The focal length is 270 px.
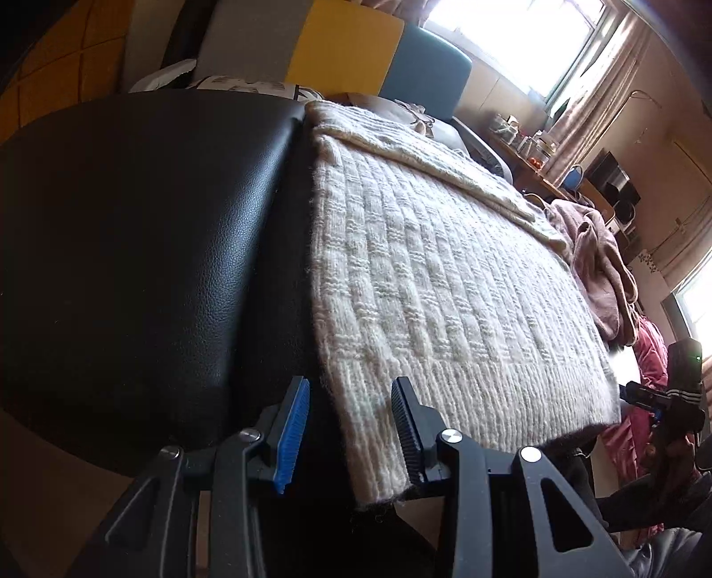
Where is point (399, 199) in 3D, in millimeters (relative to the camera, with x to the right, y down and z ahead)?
(44, -99, 228)

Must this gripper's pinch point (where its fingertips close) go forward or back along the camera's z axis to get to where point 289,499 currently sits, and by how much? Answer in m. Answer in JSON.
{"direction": "back", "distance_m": 0.031}

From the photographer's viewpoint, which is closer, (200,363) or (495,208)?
(200,363)

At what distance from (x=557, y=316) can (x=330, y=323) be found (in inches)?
10.58

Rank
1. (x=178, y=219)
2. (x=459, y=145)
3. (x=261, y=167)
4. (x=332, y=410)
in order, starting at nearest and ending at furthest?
(x=332, y=410) < (x=178, y=219) < (x=261, y=167) < (x=459, y=145)

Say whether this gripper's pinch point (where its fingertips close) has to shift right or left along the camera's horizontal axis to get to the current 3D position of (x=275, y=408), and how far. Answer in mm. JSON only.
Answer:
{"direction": "left", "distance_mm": 27}

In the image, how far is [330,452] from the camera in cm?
10.5

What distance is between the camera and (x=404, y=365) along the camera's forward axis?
5.21 inches

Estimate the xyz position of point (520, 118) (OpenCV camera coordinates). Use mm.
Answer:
(1082, -1229, 1171)

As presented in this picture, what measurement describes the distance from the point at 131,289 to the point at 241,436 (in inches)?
4.55

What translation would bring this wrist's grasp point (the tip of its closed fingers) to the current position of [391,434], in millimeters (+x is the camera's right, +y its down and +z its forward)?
(18, 19, -21)

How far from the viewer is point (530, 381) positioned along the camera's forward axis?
16.5cm

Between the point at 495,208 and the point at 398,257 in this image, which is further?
the point at 495,208

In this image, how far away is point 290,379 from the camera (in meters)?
0.120

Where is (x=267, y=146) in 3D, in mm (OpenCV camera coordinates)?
(-92, -179, 251)

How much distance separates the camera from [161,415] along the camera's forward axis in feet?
0.317

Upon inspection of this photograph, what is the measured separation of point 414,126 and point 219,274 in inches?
38.17

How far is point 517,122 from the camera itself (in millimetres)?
1175

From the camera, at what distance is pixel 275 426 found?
8.2 cm

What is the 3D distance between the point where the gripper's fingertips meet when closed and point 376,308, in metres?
0.042

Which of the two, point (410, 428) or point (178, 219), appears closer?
point (410, 428)

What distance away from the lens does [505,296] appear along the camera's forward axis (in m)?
0.213

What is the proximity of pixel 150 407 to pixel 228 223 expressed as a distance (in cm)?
13.1

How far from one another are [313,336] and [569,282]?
0.436m

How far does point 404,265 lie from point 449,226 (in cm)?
9.8

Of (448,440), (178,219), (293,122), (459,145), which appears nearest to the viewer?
(448,440)

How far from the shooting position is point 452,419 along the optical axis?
124 millimetres
